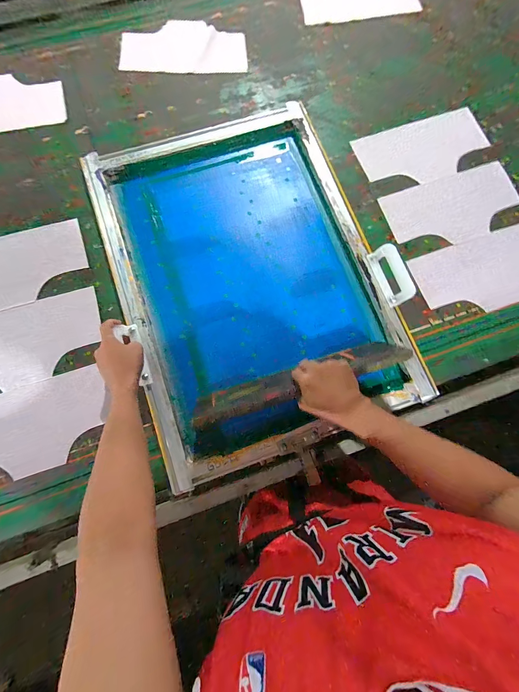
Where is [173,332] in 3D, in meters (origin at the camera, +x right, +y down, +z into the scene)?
(-0.178, -0.028, 0.603)

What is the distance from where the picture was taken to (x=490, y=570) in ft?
0.666

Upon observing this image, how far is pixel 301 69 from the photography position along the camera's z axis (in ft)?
2.476

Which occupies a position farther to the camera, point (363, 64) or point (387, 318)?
point (363, 64)

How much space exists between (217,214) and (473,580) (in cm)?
71.2

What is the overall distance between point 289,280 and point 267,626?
0.546 m

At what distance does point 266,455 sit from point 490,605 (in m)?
0.378

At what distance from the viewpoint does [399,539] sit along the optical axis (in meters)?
0.277

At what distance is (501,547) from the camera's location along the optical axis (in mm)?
212

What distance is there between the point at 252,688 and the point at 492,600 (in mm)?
169

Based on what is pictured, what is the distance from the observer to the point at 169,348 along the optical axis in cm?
59.6

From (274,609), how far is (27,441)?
0.556m

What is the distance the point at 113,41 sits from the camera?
0.779 m

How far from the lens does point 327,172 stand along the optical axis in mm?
662

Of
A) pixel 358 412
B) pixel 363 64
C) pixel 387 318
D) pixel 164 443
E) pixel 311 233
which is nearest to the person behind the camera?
pixel 358 412

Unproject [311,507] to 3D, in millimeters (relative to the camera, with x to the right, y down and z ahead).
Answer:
(91, 284, 511)

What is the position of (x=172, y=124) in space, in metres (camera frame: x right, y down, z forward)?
(-0.215, -0.549, 0.721)

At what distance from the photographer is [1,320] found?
1.943 ft

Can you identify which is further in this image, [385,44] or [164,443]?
[385,44]

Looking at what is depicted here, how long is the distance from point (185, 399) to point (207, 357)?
0.314 feet

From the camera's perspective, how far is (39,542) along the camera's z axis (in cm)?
55.0

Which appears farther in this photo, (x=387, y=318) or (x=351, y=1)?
(x=351, y=1)

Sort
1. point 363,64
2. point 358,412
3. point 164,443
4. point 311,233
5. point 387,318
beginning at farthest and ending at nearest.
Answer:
point 363,64 > point 311,233 > point 387,318 > point 164,443 > point 358,412
